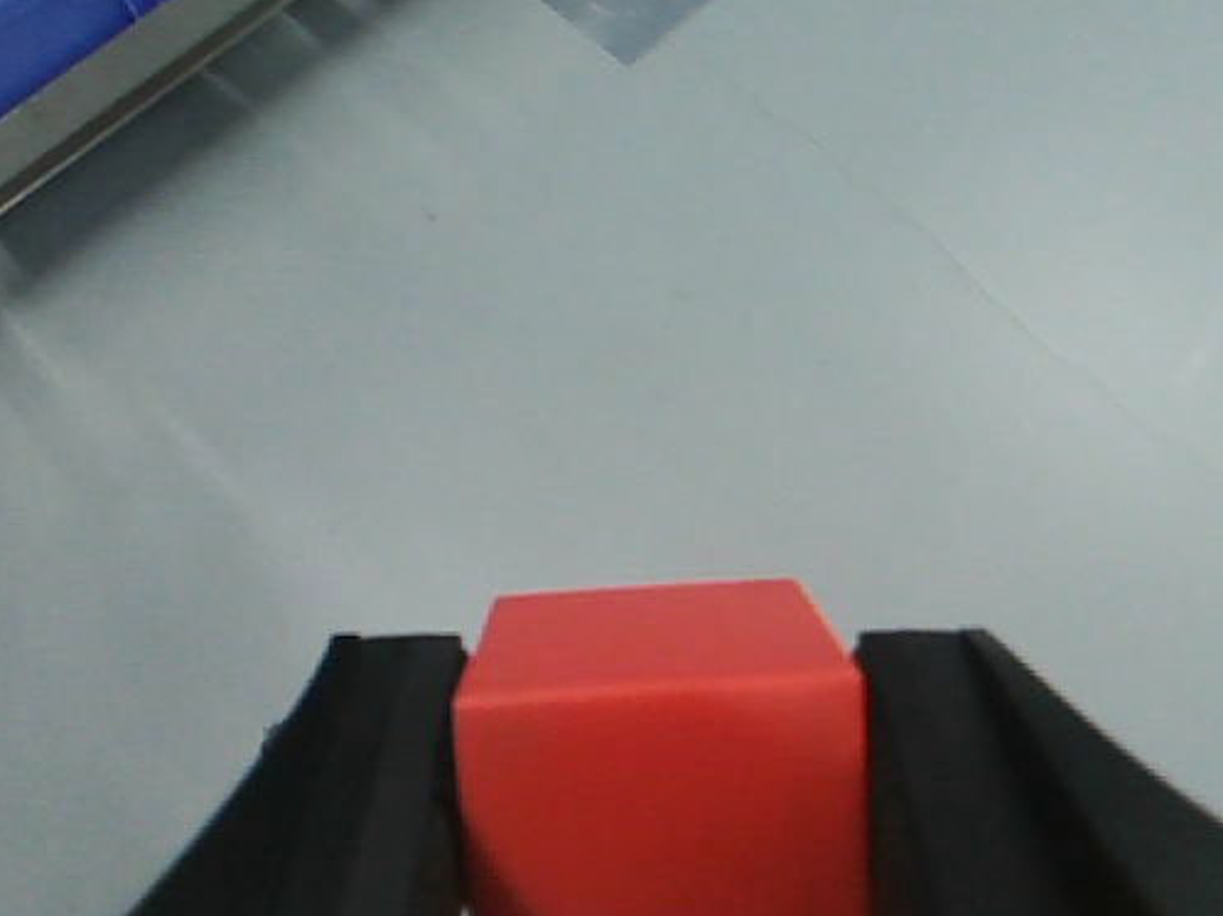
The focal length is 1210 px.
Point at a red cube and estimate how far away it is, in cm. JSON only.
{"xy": [664, 764], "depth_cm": 10.4}
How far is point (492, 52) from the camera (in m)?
1.392
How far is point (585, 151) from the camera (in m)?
1.266
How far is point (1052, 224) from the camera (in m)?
1.292
